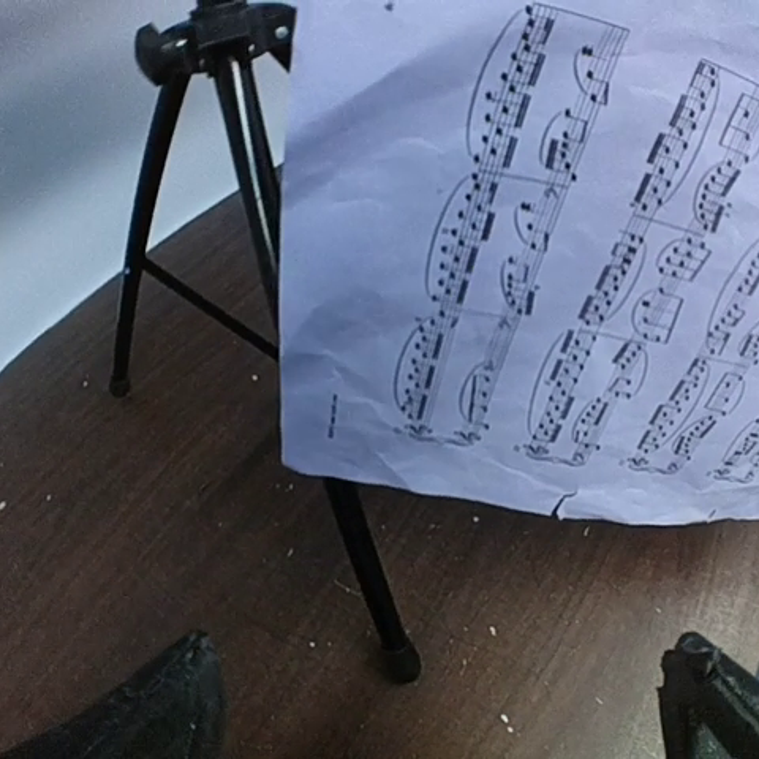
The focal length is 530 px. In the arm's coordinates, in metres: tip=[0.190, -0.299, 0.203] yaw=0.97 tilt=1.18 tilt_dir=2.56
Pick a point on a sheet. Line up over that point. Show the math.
Sheet: pixel (604, 272)
Where the gripper would land: (463, 752)
Offset right in the picture ≈ 0.050 m
Offset up in the picture ≈ 0.106 m
Picture right, in the arm's axes = (cos(yaw), sin(yaw)) = (cos(0.97), sin(0.97)) = (0.565, 0.825)
Picture up, in the arm's axes = (-sin(yaw), cos(yaw)) = (-0.825, 0.565)
Move = offset right × picture right + offset up × picture up = 0.050 × (0.565, 0.825) + 0.106 × (-0.825, 0.565) = (-0.059, 0.101) m
Target = tip + move = (0.190, -0.299) + (-0.059, 0.101) = (0.131, -0.198) m
Distance to move = √((-0.059)² + 0.101²) = 0.117 m
Lined up before moving (within 0.02 m)? 0.117 ≥ 0.02, so no
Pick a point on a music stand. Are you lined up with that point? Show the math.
Music stand: pixel (225, 32)
Where the gripper would land: (463, 752)
Offset right in the picture ≈ -0.081 m
Offset up in the picture ≈ 0.192 m
Picture right, in the arm's axes = (cos(yaw), sin(yaw)) = (cos(0.97), sin(0.97)) = (0.565, 0.825)
Picture up, in the arm's axes = (-sin(yaw), cos(yaw)) = (-0.825, 0.565)
Move = offset right × picture right + offset up × picture up = -0.081 × (0.565, 0.825) + 0.192 × (-0.825, 0.565) = (-0.204, 0.042) m
Target = tip + move = (0.190, -0.299) + (-0.204, 0.042) = (-0.014, -0.257) m
Distance to move = √((-0.204)² + 0.042²) = 0.208 m
Lined up (within 0.02 m)? 0.208 ≥ 0.02, so no
